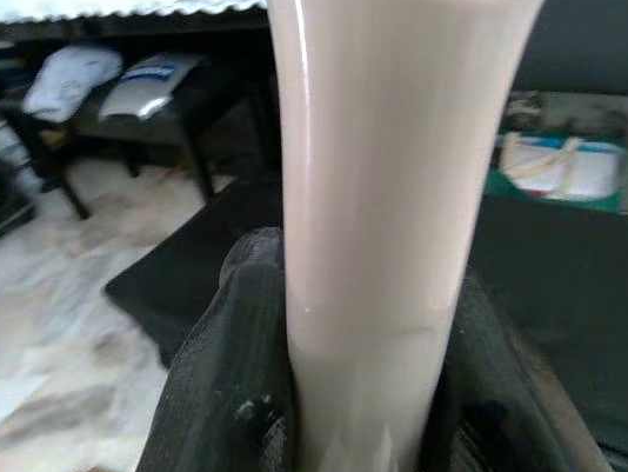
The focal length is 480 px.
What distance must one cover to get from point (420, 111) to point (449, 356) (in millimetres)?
32

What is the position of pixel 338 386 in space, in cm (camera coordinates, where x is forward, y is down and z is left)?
(6.0, 1.9, -0.3)

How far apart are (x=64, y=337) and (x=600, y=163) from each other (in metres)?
1.266

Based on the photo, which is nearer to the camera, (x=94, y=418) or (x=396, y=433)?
(x=396, y=433)

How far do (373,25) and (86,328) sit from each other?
1.254m

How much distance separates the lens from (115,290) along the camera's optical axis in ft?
2.988

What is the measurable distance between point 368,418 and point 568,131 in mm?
1196

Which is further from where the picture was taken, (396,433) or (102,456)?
(102,456)

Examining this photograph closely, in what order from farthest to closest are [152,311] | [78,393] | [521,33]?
[78,393]
[152,311]
[521,33]

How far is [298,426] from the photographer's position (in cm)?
6.7

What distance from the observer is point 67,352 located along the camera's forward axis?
1.097 metres

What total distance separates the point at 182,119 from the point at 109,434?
0.662 metres

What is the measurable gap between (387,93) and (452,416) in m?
0.041

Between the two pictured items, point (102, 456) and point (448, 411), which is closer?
point (448, 411)

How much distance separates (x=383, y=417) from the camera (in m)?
0.062

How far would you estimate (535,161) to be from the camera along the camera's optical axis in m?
0.976

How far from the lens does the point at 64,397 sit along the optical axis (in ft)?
3.320

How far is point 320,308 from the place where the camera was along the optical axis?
57 millimetres

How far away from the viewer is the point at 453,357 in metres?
0.062

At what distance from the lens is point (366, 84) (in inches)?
2.14

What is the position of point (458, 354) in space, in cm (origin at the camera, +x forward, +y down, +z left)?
(6.2, 1.6, -1.9)

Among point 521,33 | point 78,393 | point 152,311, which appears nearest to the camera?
point 521,33

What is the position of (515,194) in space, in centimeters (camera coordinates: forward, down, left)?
(93.5, -8.2, -40.2)
